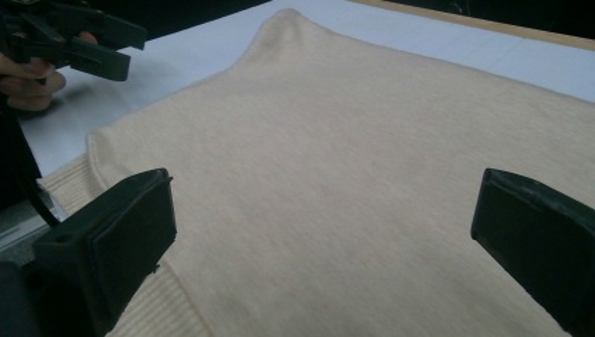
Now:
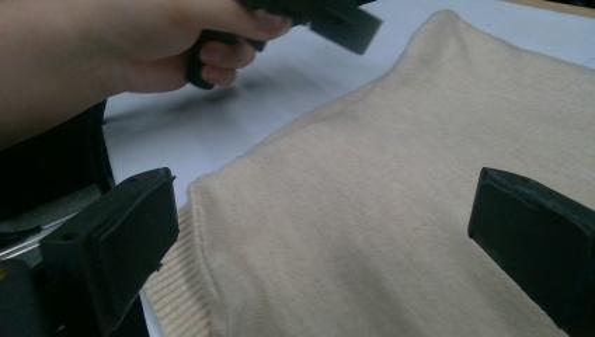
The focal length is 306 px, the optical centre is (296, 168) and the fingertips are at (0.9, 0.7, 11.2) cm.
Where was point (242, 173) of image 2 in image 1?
[133, 124]
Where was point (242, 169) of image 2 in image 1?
[133, 121]
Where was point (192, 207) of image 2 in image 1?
[91, 149]
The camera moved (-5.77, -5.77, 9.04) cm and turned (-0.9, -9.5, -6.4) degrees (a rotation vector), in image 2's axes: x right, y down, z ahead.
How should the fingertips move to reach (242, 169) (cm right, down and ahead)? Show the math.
In image 1: (133, 121)
Lens distortion: small
Without the rotation = (133, 121) rotated by (0.9, 9.5, 6.4) degrees = (199, 105)
Shift in y = 105 − 169 = -64 px
Pixels from centre = 105 − 168 = -63 px
Depth = (focal length × move down − pixels from centre × move ahead) ÷ shift = (306 × (-5.77) − (-63) × 9.04) ÷ (-64) = (-1765.62 − (-569.52)) ÷ (-64) = -1196.1 ÷ (-64) = 18.7 cm
Right of the camera = (x − centre x) × depth ÷ focal length = (242 − 296) × 18.7 ÷ 306 = -3.3 cm
Down from the camera = (y − centre y) × depth ÷ focal length = (169 − 168) × 18.7 ÷ 306 = 0.1 cm
From the fingertips = (right, down, depth) − fingertips = (-3.3, 0.1, 18.7) − (0.9, 0.7, 11.2) = (-4.2, -0.6, 7.5) cm
Would the fingertips close on that exact spot? no
